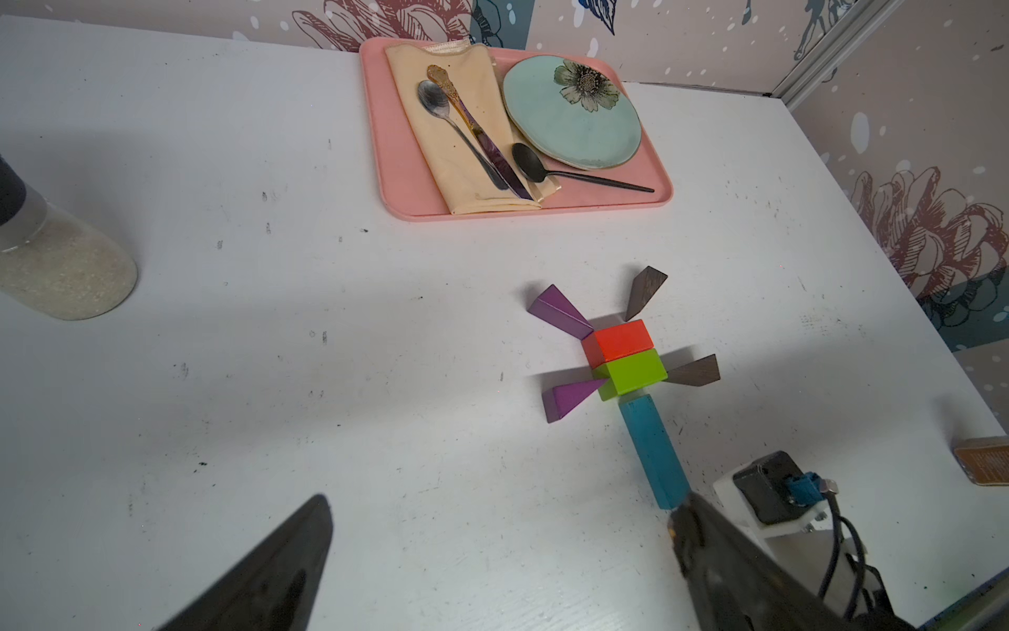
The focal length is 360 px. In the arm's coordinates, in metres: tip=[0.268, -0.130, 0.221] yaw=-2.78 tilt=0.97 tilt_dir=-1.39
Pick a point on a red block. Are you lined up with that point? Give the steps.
Red block: at (621, 339)
Spot straight below the gripper: (432, 507)
Gap right in the picture ≈ 0.167 m
Gap up in the picture ≈ 0.136 m
Picture right, in the arm's axes = (cos(yaw), sin(yaw)) = (cos(-2.78), sin(-2.78)) = (-0.935, -0.354)
Picture up, in the arm's axes = (-sin(yaw), cos(yaw)) = (0.354, -0.935)
Move = gap right × picture right + gap up × picture up = 0.167 × (-0.935, -0.354) + 0.136 × (0.354, -0.935) = (-0.108, -0.186) m
New position = tip + move = (0.268, -0.130) + (-0.108, -0.186) = (0.160, -0.316) m
Distance to move = √((-0.108)² + (-0.186)²) = 0.215 m
Lined up (within 0.02 m)? 0.215 ≥ 0.02, so no
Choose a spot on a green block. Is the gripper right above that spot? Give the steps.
Green block: at (634, 372)
Spot straight below the gripper: (432, 507)
Gap right in the picture ≈ 0.176 m
Gap up in the picture ≈ 0.106 m
Picture right, in the arm's axes = (cos(yaw), sin(yaw)) = (cos(-2.78), sin(-2.78)) = (-0.935, -0.354)
Picture up, in the arm's axes = (-sin(yaw), cos(yaw)) = (0.354, -0.935)
Move = gap right × picture right + gap up × picture up = 0.176 × (-0.935, -0.354) + 0.106 × (0.354, -0.935) = (-0.127, -0.161) m
New position = tip + move = (0.268, -0.130) + (-0.127, -0.161) = (0.141, -0.291) m
Distance to move = √((-0.127)² + (-0.161)²) = 0.205 m
Lined up (within 0.02 m)? 0.205 ≥ 0.02, so no
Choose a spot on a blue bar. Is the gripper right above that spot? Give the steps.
Blue bar: at (652, 454)
Spot straight below the gripper: (432, 507)
Gap right in the picture ≈ 0.193 m
Gap up in the picture ≈ 0.040 m
Picture right, in the arm's axes = (cos(yaw), sin(yaw)) = (cos(-2.78), sin(-2.78)) = (-0.935, -0.354)
Picture up, in the arm's axes = (-sin(yaw), cos(yaw)) = (0.354, -0.935)
Move = gap right × picture right + gap up × picture up = 0.193 × (-0.935, -0.354) + 0.040 × (0.354, -0.935) = (-0.166, -0.106) m
New position = tip + move = (0.268, -0.130) + (-0.166, -0.106) = (0.102, -0.236) m
Distance to move = √((-0.166)² + (-0.106)²) = 0.197 m
Lined up (within 0.02 m)? 0.197 ≥ 0.02, so no
